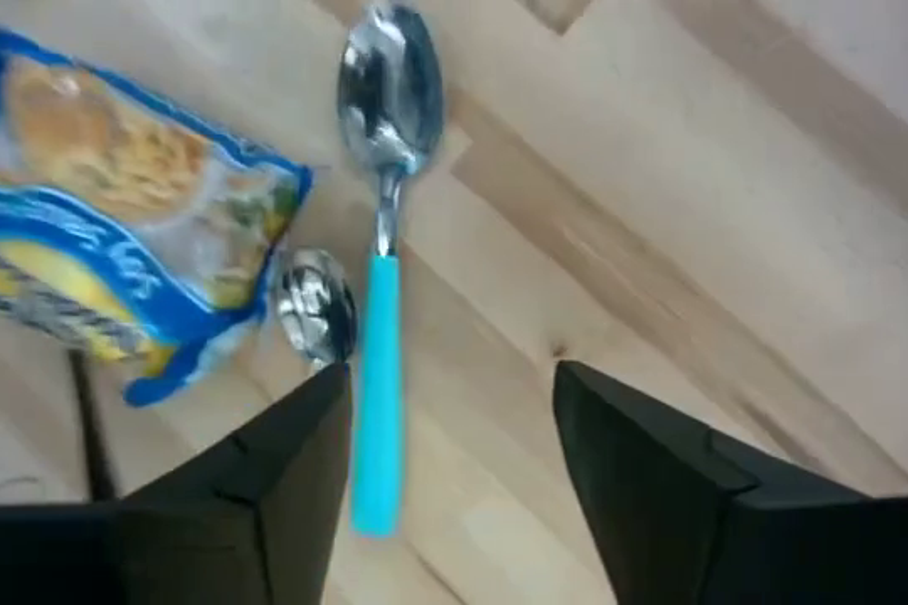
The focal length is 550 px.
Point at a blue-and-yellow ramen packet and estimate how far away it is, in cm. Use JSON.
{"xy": [113, 219], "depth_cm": 17.6}
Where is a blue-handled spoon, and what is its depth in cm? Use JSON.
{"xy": [379, 336], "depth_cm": 20.2}
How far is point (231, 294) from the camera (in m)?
0.182
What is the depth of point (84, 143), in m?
0.177
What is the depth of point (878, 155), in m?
0.164
